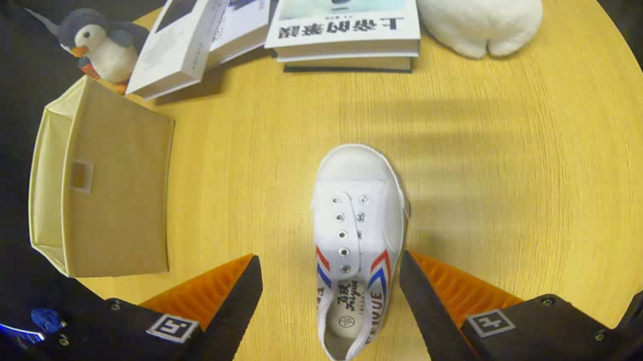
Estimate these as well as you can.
Operator: Find the depth of point (213, 244).
Robot: roughly 33.0cm
Operator: i need the depth for point (413, 258)
Robot: roughly 14.2cm
Operator: How far away does point (509, 264) sit from the point where this was shot?
Robot: roughly 22.0cm
Operator: Estimate the distance between the camera and point (441, 109).
Robot: roughly 26.9cm
Operator: Depth estimate for point (191, 270), please.
Robot: roughly 33.6cm
Operator: please estimate depth for point (346, 340)
Robot: roughly 21.6cm
Operator: How far off is point (239, 70) from whoever took this picture?
Robot: roughly 36.6cm
